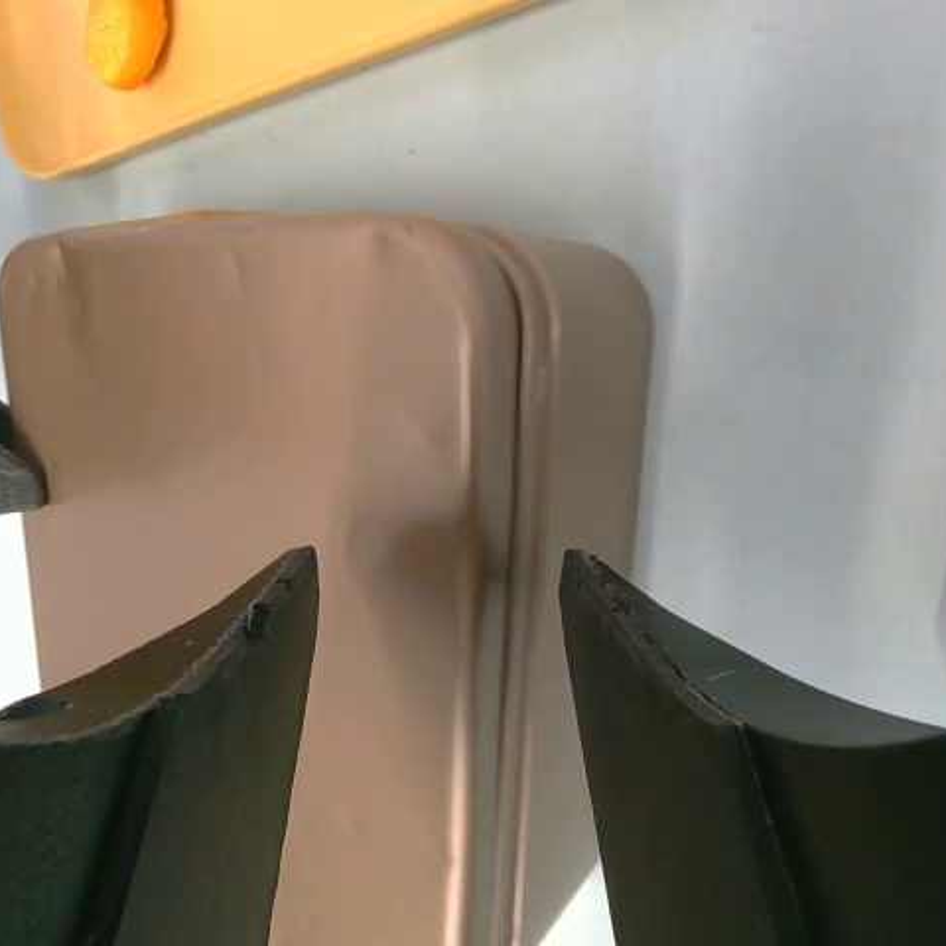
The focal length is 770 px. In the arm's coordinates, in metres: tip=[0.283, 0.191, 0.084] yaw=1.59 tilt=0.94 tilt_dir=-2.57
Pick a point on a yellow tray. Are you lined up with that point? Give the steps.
Yellow tray: at (235, 54)
Where the gripper would land if lowered vertically: (438, 566)
Error right in the picture ≈ -0.115 m
Error up in the picture ≈ 0.137 m
Picture right, in the arm's axes = (cos(yaw), sin(yaw)) = (cos(1.59), sin(1.59)) = (-0.019, 1.000)
Picture up, in the arm's axes = (-sin(yaw), cos(yaw)) = (-1.000, -0.019)
Move = error right × picture right + error up × picture up = -0.115 × (-0.019, 1.000) + 0.137 × (-1.000, -0.019) = (-0.135, -0.118) m
Goal = tip + move = (0.283, 0.191) + (-0.135, -0.118) = (0.148, 0.073) m
Distance to move = √((-0.135)² + (-0.118)²) = 0.179 m
Lined up (within 0.02 m)? 0.179 ≥ 0.02, so no
